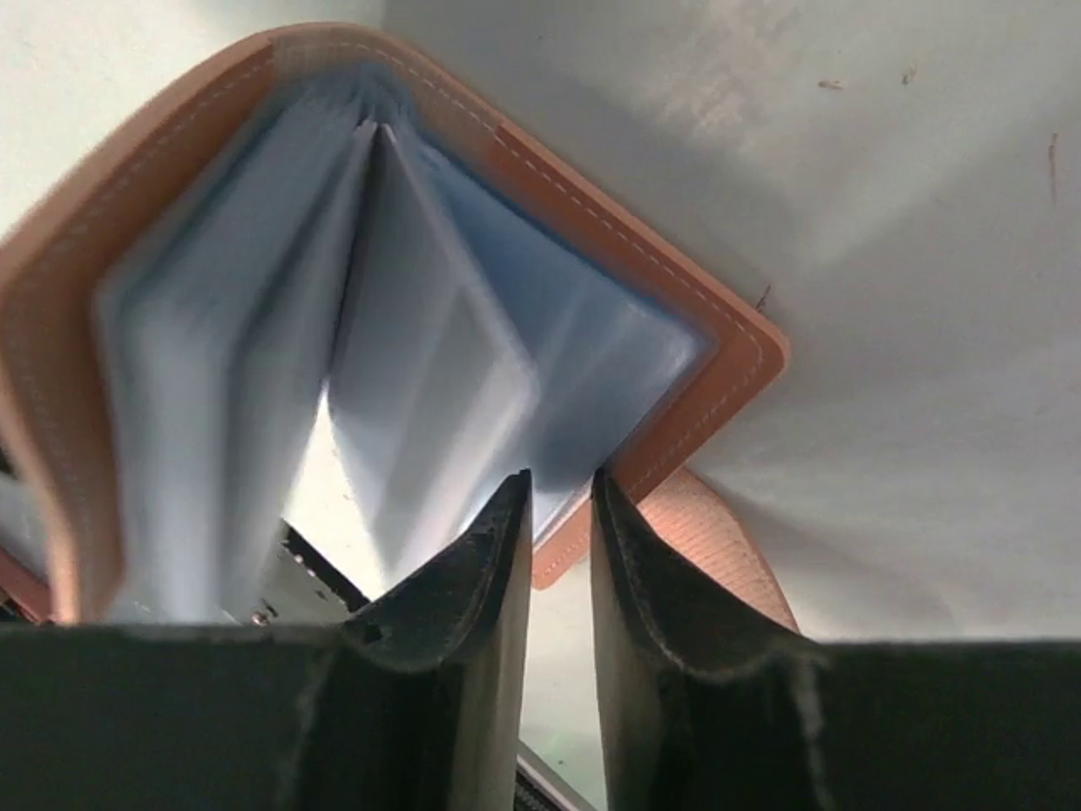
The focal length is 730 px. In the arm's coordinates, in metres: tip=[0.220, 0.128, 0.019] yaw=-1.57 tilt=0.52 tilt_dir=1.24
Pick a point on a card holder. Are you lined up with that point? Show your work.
Card holder: pixel (31, 355)
Going straight down, the gripper lands at: (559, 488)
Offset right in the picture ≈ -0.037 m
Offset up in the picture ≈ 0.062 m
Picture right, in the arm's axes = (cos(yaw), sin(yaw)) = (cos(-1.57), sin(-1.57)) = (0.001, -1.000)
Picture up, in the arm's axes = (-sin(yaw), cos(yaw)) = (1.000, 0.001)
Move = offset right * picture right + offset up * picture up = -0.037 * (0.001, -1.000) + 0.062 * (1.000, 0.001) = (0.062, 0.037) m
New position = tip + move = (0.220, 0.128) + (0.062, 0.037) = (0.282, 0.165) m
Distance to move = sqrt(0.062^2 + 0.037^2) = 0.072 m
Lined up (within 0.02 m)? 0.072 >= 0.02, so no
